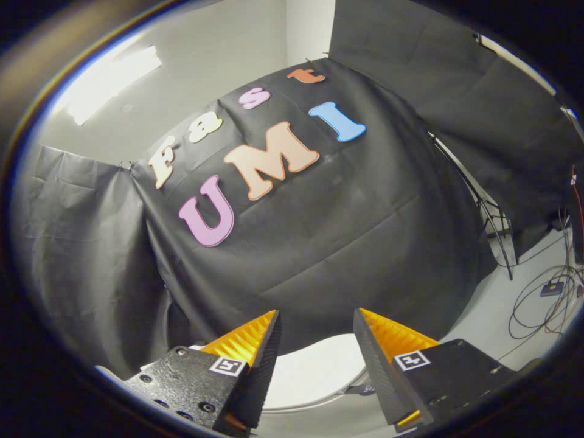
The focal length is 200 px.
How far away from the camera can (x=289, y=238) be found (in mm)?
737

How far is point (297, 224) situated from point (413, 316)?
2.026 ft

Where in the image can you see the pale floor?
[490,317]

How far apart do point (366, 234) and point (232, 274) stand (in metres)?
0.547

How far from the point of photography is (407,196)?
0.665 meters

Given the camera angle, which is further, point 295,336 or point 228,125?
point 228,125

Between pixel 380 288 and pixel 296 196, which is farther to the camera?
pixel 296 196

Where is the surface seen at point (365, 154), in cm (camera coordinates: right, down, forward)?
(30.3, -31.7, 75.1)

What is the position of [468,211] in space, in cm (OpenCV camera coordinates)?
(79.5, -4.8, 62.3)

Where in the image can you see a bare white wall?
(210, 61)

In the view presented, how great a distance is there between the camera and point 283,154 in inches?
32.52

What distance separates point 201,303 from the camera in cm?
69.1

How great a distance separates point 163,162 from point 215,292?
3.184 feet

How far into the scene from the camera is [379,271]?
62.7cm

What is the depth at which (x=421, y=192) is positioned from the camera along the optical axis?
657 mm

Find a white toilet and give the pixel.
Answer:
[314, 370]

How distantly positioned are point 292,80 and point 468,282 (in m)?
1.610

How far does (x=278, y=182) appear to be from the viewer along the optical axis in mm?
803

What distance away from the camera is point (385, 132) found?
741mm

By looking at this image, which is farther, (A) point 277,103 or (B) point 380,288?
(A) point 277,103
